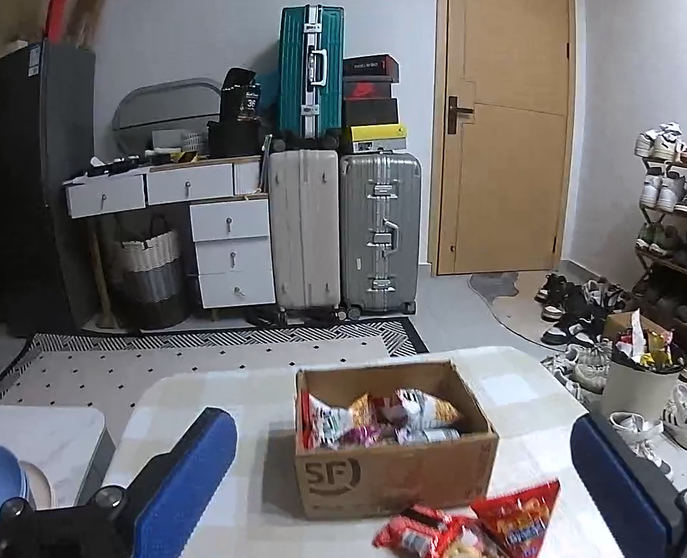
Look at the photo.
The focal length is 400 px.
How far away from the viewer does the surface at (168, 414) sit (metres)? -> About 0.73 metres
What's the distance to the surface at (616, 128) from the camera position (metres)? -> About 2.41 metres
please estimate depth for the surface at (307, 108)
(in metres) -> About 2.08 metres
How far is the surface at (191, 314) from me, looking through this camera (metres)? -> About 2.51 metres
